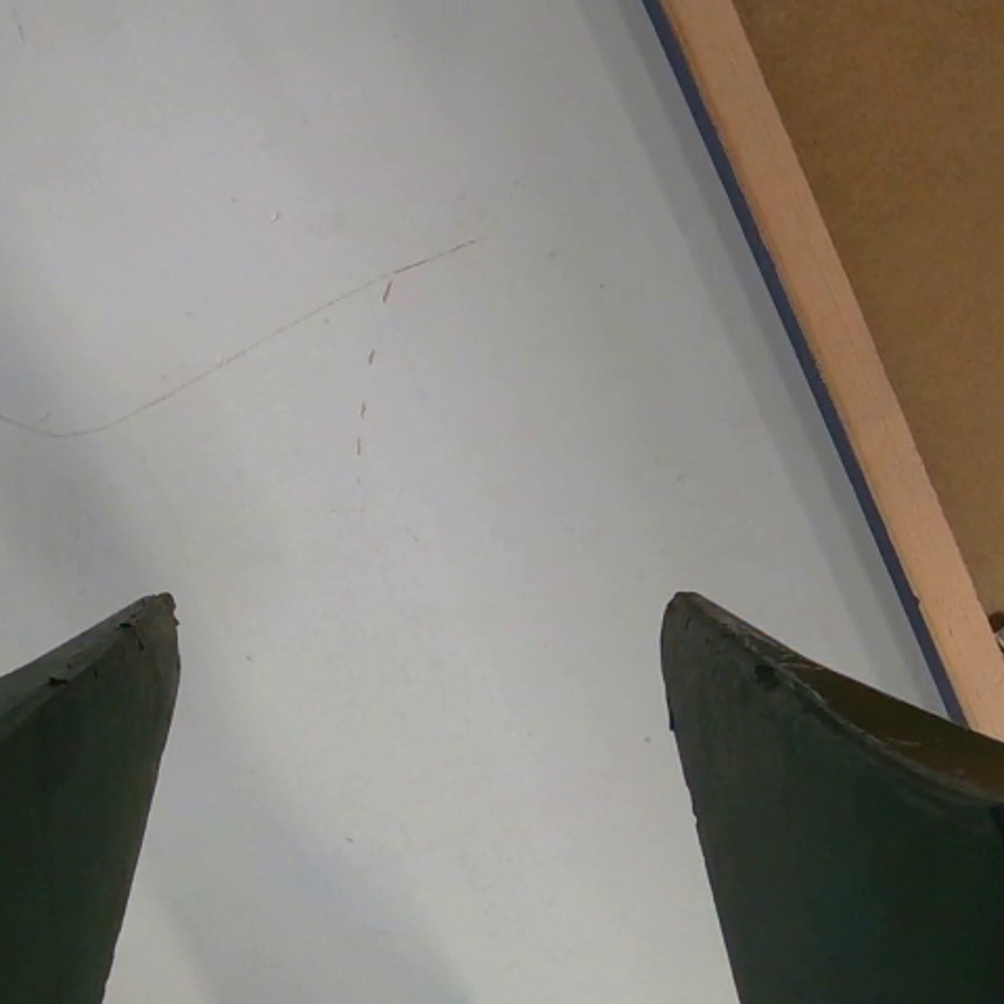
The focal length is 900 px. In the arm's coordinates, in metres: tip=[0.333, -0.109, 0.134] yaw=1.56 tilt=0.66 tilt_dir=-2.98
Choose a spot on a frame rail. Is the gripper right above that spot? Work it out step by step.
Frame rail: at (854, 400)
Where the gripper would land: (478, 478)
Error right in the image ≈ 0.099 m
Error up in the image ≈ 0.026 m
Image right, in the arm's axes = (cos(yaw), sin(yaw)) = (cos(1.56), sin(1.56)) = (0.011, 1.000)
Image up, in the arm's axes = (-sin(yaw), cos(yaw)) = (-1.000, 0.011)
Move = error right · image right + error up · image up = 0.099 · (0.011, 1.000) + 0.026 · (-1.000, 0.011) = (-0.025, 0.099) m
Goal = tip + move = (0.333, -0.109) + (-0.025, 0.099) = (0.308, -0.010) m
Length of the move = √((-0.025)² + 0.099²) = 0.102 m
Lined up (within 0.02 m)? 0.102 ≥ 0.02, so no
